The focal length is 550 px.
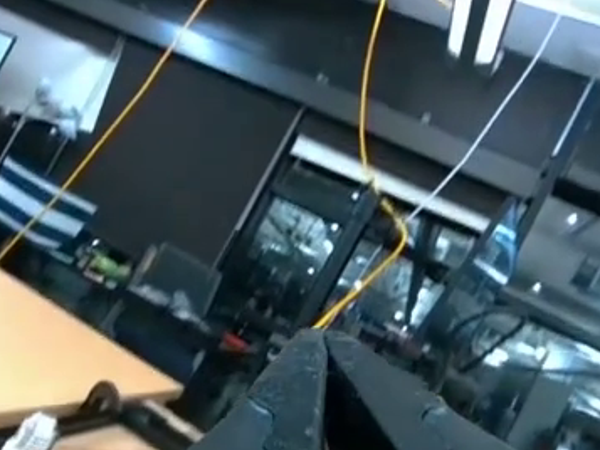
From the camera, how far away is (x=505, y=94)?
3.411 m

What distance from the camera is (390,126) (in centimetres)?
341.4

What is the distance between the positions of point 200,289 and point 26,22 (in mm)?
2526

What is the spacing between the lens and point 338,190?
11.185 ft

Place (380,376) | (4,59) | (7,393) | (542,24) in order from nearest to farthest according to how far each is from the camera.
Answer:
(380,376) → (7,393) → (542,24) → (4,59)

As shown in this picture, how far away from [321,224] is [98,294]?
1523mm

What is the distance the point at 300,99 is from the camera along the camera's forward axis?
346.7 cm

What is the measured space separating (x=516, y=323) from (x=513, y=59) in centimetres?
159.8

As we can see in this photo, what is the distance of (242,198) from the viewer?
323.8cm

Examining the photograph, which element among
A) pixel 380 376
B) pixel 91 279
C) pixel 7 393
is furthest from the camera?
pixel 91 279

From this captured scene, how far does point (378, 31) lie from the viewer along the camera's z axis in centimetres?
359.2

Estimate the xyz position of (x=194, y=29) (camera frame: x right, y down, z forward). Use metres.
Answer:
(-0.723, -1.313, 3.696)

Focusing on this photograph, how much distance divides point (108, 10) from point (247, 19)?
3.201 feet

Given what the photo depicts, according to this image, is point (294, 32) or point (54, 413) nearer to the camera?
point (54, 413)

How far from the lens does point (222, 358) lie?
2.350 meters

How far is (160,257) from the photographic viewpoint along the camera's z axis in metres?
2.620

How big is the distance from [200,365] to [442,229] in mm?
1685

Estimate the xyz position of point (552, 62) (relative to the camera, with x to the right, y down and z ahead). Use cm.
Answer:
(149.1, -96.1, 342.0)

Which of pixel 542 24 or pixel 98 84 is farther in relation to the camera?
pixel 98 84

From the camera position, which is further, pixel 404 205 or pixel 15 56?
pixel 15 56

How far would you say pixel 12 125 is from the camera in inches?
139.90

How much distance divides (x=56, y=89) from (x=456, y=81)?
2.599 meters

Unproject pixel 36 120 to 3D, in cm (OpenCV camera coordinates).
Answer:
(-177.4, -70.3, 355.7)
